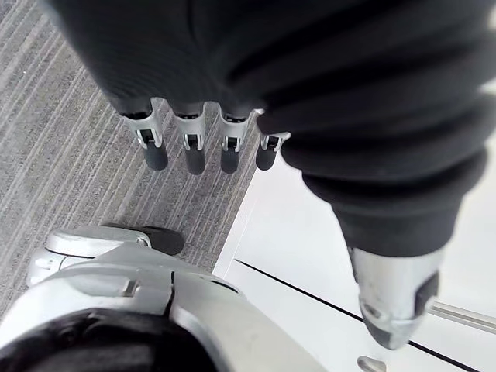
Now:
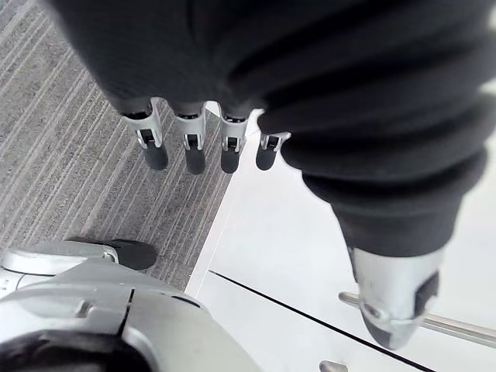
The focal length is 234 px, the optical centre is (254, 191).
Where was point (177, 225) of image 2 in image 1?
[203, 213]
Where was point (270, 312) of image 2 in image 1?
[300, 304]
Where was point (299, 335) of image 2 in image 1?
[332, 328]
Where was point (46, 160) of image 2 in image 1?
[82, 149]
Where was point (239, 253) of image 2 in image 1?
[265, 243]
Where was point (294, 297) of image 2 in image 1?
[325, 290]
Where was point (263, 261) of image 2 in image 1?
[291, 252]
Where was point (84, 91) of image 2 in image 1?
hidden
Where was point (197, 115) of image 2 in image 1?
on the gripper
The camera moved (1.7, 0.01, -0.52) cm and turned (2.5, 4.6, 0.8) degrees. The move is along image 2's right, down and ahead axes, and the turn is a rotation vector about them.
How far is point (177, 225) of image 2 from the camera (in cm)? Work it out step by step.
Match in image 1: (203, 213)
Lens distortion: small
Corrected for the turn = (203, 213) rotated by (-2.5, -4.6, -0.8) degrees = (183, 225)
Parallax in x = 183 − 177 = 6 px, too small to triangulate
Depth ≈ 61.6 cm
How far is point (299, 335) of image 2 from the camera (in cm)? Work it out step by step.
Match in image 1: (332, 328)
Lens distortion: small
Corrected for the turn = (332, 328) rotated by (-2.5, -4.6, -0.8) degrees = (315, 338)
Parallax in x = 315 − 299 = 16 px
Pixels from centre = 315 − 254 = 61 px
Depth = (focal length × move right − pixels from centre × move ahead) / parallax = (234 × 1.7 − 61 × (-0.52)) / 16 = (397.8 − (-31.72)) / 16 = 429.52 / 16 = 26.8 cm
